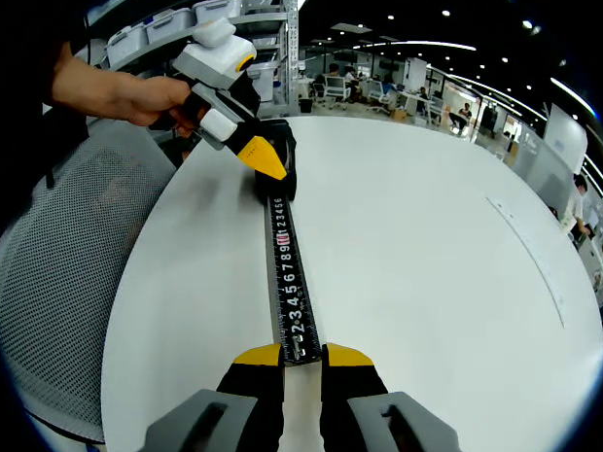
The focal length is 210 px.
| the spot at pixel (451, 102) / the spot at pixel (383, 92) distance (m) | 1.73 |
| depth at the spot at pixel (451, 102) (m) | 3.25 |
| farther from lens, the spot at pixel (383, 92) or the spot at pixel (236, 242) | spot at pixel (383, 92) |
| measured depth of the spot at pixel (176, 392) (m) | 0.09 |
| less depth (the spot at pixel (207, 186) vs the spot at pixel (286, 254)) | spot at pixel (286, 254) |
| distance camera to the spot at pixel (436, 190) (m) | 0.27 |
